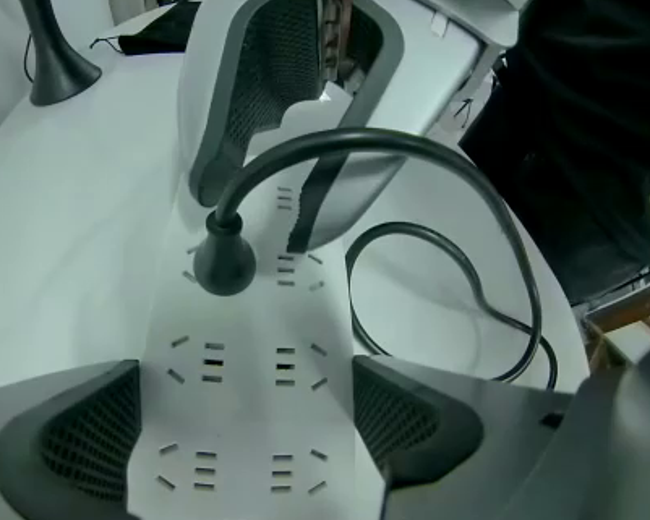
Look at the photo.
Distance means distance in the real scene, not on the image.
Between pixel (107, 174) and pixel (180, 339), the distance is 5.8 inches.
The camera is separated from pixel (65, 67) by 4.7 inches.
The segment joining pixel (117, 285) and pixel (446, 302) has a length of 8.3 inches.
In camera coordinates, pixel (117, 143) has a depth of 5.4 inches.
From the viewpoint of this photo, pixel (180, 339) is 3.1 inches away.
As far as I can tell, pixel (133, 446) is 2.2 inches from the camera.
